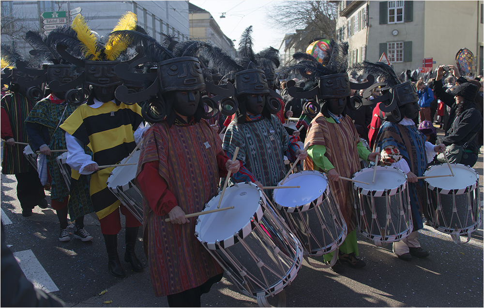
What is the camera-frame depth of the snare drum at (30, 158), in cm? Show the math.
Edges: (27, 143), (36, 171)
Real size parallel to the image plane ≈ 40.4 cm
Size in the image = √((36 - 27)² + (171 - 143)²) = 29 px
Focal length ≈ 350 px
Distance from the camera = focal length × real size / size in the image = 350 × 40.4 / 29 = 487.6 cm
